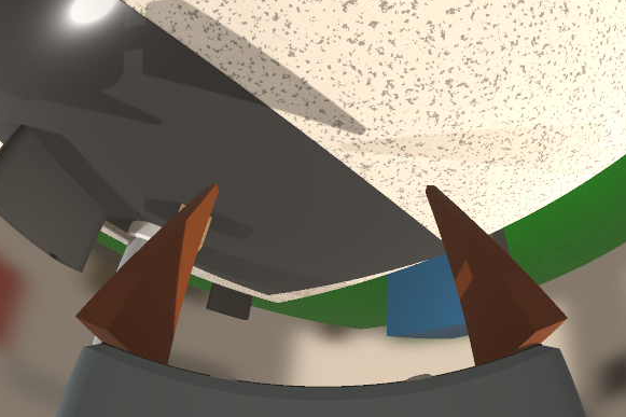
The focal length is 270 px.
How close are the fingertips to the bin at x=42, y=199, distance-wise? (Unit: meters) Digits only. 0.305
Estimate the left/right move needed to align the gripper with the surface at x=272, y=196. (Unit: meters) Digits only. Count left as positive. +0.037
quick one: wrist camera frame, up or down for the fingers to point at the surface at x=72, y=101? up
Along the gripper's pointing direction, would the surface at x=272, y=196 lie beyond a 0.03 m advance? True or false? true
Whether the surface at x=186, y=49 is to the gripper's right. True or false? false
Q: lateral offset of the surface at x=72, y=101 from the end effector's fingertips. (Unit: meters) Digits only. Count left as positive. +0.187
